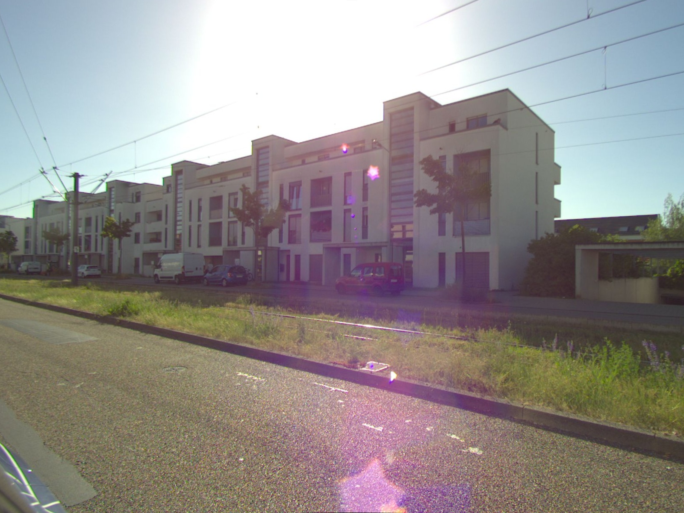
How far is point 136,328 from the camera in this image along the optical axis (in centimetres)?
945

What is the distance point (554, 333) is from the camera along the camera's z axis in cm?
911

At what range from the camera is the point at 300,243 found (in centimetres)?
3673

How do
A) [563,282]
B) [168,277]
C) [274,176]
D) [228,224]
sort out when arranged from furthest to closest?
[228,224]
[274,176]
[168,277]
[563,282]

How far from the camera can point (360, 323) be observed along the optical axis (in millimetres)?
11225

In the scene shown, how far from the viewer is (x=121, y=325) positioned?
32.6 ft

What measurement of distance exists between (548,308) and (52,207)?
89.9m

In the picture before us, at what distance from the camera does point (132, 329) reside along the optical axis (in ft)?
30.6

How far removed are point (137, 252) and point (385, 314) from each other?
183 ft

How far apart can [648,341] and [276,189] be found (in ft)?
111

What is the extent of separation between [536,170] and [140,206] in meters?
51.5

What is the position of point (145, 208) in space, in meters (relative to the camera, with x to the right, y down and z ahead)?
(-26.97, -6.41, 59.66)

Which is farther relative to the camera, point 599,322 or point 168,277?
point 168,277

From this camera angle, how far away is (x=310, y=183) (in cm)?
3604

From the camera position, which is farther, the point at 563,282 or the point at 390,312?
the point at 563,282

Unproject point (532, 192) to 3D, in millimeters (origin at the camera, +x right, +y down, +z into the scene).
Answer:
(13655, -4482, 30089)

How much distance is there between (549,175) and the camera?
109ft

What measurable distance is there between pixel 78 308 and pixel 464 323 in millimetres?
11128

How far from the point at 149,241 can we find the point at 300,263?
33019 mm

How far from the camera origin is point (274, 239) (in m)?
38.9

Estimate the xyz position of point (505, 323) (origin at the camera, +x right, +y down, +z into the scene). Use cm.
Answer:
(438, 175, 1129)

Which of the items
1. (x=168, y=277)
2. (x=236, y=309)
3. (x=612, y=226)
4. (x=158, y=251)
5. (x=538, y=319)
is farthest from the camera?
(x=612, y=226)

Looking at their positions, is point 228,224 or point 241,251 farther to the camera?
point 228,224
